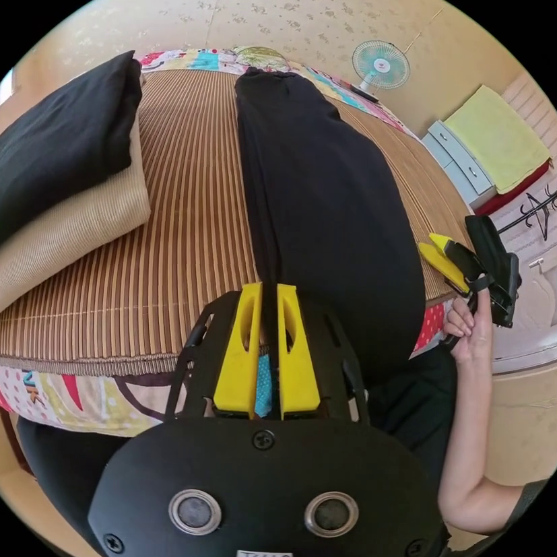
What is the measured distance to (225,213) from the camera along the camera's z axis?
0.811 ft

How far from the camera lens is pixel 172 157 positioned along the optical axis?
0.258 meters

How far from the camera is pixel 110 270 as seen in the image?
166mm

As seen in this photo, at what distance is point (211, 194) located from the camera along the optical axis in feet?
0.826

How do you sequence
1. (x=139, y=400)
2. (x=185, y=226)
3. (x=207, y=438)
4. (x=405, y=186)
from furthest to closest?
(x=405, y=186)
(x=185, y=226)
(x=139, y=400)
(x=207, y=438)

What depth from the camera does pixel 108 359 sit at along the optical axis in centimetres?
13.2

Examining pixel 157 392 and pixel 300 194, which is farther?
pixel 300 194

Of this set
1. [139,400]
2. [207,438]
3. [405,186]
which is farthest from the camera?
[405,186]

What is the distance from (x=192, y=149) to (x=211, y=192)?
0.127 meters

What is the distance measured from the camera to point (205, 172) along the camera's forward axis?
0.266 m

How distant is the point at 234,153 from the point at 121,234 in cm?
24.8

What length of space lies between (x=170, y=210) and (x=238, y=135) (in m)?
0.240

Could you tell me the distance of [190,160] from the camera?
0.878 feet

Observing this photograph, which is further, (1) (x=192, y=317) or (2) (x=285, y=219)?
(2) (x=285, y=219)

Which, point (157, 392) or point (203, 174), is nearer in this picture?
point (157, 392)

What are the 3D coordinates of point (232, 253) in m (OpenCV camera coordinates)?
(-0.056, -0.031, 0.225)

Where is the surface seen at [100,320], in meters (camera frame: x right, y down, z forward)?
(-0.188, 0.041, 0.143)

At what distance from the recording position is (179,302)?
0.599 ft

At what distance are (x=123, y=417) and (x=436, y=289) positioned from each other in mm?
598

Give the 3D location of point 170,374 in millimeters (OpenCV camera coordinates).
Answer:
(-107, 93, 154)

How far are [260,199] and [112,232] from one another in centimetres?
19.1

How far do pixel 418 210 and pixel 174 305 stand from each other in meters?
0.639

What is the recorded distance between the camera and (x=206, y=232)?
0.227 m
